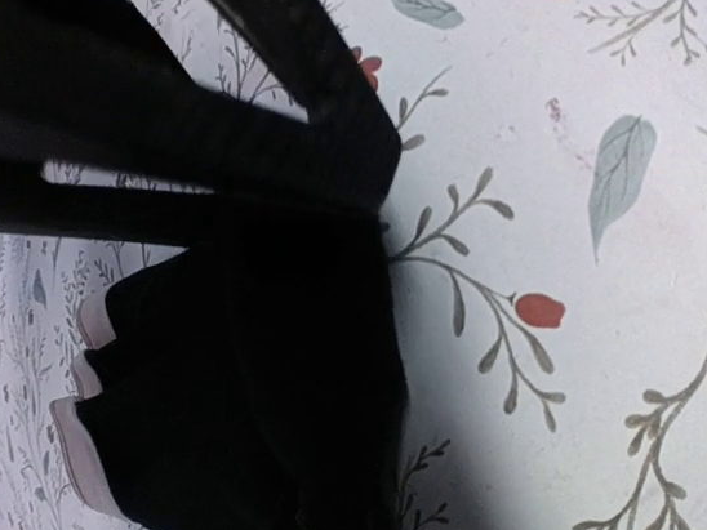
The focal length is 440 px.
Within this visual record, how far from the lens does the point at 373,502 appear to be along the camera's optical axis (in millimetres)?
78

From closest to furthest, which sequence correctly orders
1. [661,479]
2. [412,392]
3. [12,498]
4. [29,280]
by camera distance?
1. [661,479]
2. [412,392]
3. [29,280]
4. [12,498]

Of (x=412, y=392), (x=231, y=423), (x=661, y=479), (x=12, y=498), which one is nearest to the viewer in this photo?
(x=661, y=479)

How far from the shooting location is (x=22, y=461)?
241 mm

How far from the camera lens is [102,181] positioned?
0.188 m

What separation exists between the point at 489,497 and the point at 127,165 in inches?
3.68

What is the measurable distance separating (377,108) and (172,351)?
0.361 ft

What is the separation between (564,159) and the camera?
0.085m

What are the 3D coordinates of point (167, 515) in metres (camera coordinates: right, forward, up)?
(-0.067, 0.132, -0.091)

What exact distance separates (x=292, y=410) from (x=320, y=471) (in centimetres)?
1.4

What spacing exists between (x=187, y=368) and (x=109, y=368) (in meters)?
0.059

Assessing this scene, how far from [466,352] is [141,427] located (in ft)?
0.397

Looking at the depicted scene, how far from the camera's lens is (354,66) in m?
0.062

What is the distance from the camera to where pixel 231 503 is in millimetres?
118

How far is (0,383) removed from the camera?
276 mm

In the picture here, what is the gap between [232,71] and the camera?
0.143m

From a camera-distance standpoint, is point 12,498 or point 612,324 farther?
point 12,498

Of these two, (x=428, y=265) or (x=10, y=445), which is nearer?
(x=428, y=265)

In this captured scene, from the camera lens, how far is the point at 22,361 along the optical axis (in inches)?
9.46

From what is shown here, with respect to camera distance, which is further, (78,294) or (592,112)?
(78,294)

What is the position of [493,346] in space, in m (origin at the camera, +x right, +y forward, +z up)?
(0.030, 0.090, -0.017)

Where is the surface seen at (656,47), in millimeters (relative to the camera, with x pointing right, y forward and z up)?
(68, 74, 48)
